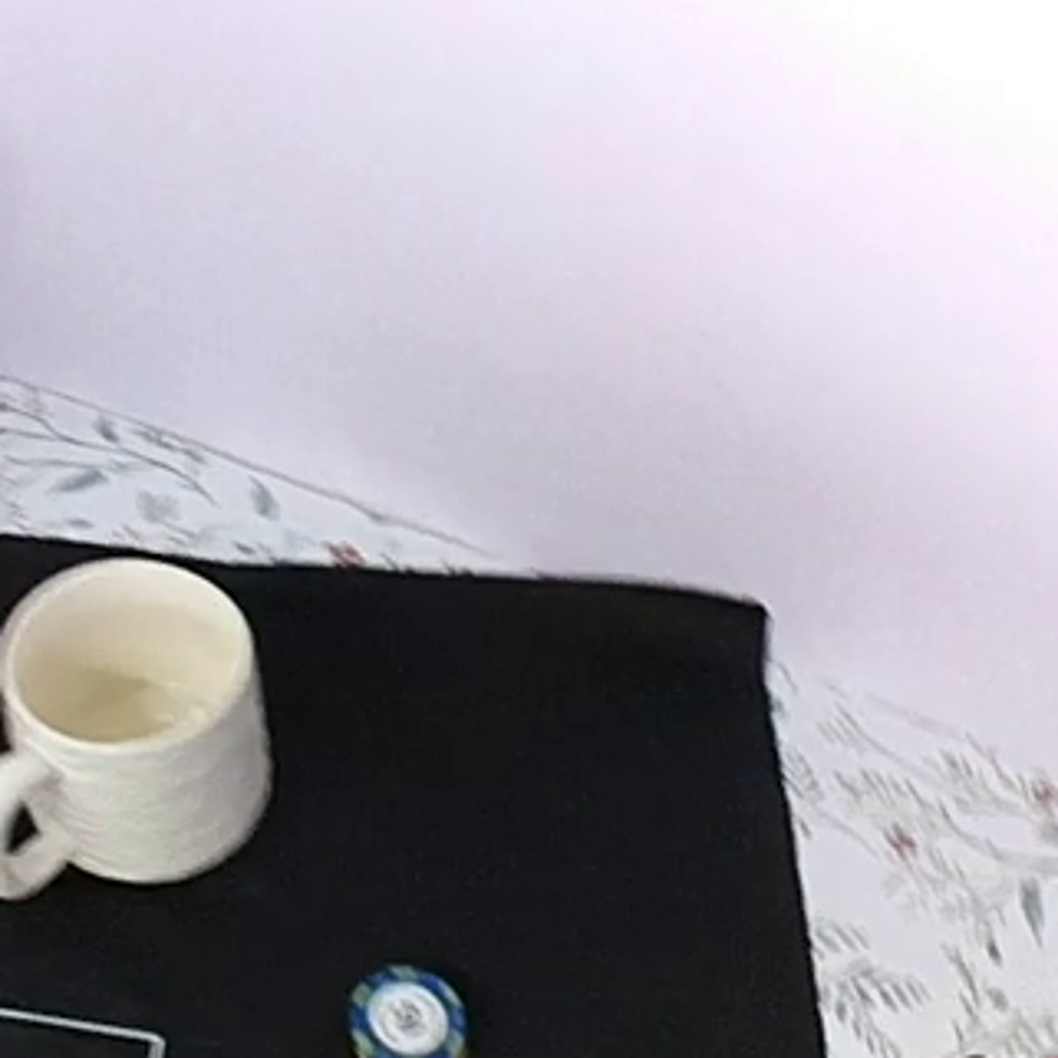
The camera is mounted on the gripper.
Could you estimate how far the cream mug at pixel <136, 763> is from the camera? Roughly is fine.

0.37 m

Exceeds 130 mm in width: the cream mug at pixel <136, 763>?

no

